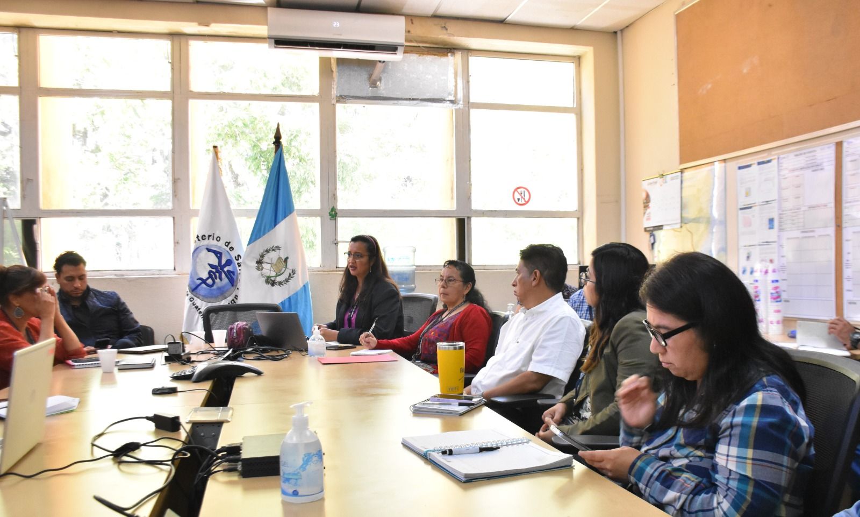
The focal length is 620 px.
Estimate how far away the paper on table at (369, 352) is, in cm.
292.6
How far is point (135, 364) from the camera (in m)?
2.639
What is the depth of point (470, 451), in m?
1.269
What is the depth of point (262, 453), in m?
1.187
